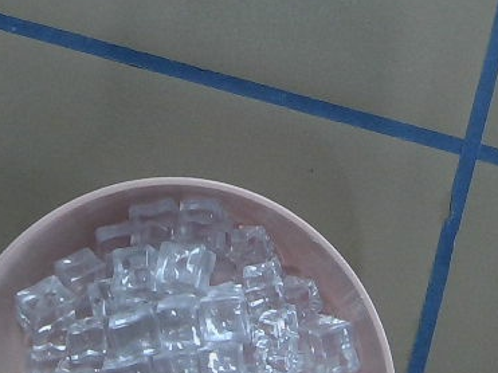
If you read the photo like a line of English text, does the ice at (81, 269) come after or before the middle? Format: JSON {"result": "before"}
Is it true that the ice is anywhere but the left half of the image? Format: JSON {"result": "no"}
